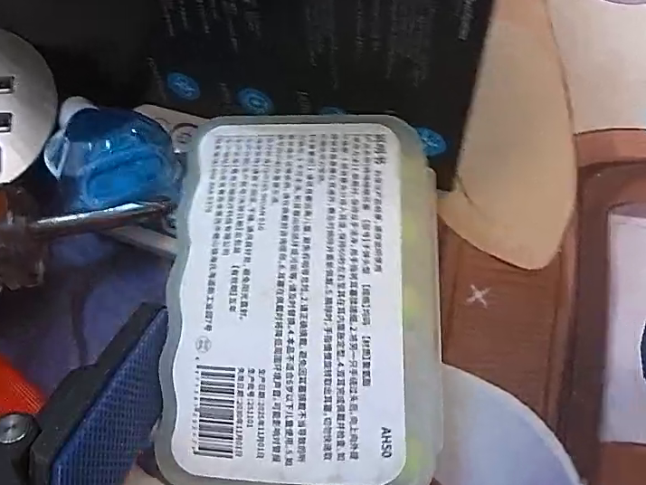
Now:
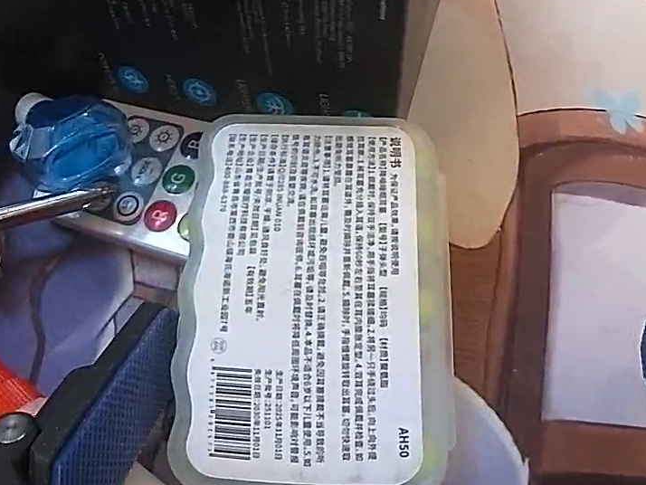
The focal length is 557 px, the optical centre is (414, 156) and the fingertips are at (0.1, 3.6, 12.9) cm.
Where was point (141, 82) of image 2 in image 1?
[192, 89]
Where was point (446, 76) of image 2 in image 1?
[503, 92]
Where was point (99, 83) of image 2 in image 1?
[147, 89]
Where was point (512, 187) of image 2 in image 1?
[570, 208]
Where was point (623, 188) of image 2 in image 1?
out of view
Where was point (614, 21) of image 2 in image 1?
out of view
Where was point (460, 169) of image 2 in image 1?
[518, 188]
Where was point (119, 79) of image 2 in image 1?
[168, 85]
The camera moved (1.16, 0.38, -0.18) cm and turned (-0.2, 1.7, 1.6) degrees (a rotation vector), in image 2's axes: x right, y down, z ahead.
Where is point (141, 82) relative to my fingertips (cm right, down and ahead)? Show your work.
Same point in image 1: (192, 89)
Lens distortion: too large to triangulate
Depth by eye ≈ 13.5 cm
Right of the camera ≈ -7.3 cm
Down from the camera ≈ -2.0 cm
From the fingertips = (right, down, depth) - fingertips = (-7.3, -2.0, 13.5) - (0.1, 3.6, 12.9) = (-7.4, -5.6, 0.6) cm
Between the fingers? no
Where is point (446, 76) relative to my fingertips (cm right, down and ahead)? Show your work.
Same point in image 1: (503, 92)
Lens distortion: small
Without the rotation = (503, 92) rotated by (0.2, -1.7, -1.6) degrees = (484, 88)
Shift in x = 484 - 446 = 38 px
Pixels from centre = 484 - 414 = 70 px
Depth = (focal length · move right - pixels from centre · move ahead) / shift = (557 · 1.16 - 70 · (-0.18)) / 38 = (646.12 - (-12.6)) / 38 = 658.72 / 38 = 17.3 cm
Right of the camera = (x - centre x) · depth / focal length = (446 - 414) · 17.3 / 557 = 1.0 cm
Down from the camera = (y - centre y) · depth / focal length = (76 - 156) · 17.3 / 557 = -2.5 cm
From the fingertips = (right, down, depth) - fingertips = (1.0, -2.5, 17.3) - (0.1, 3.6, 12.9) = (0.9, -6.1, 4.4) cm
Between the fingers? no
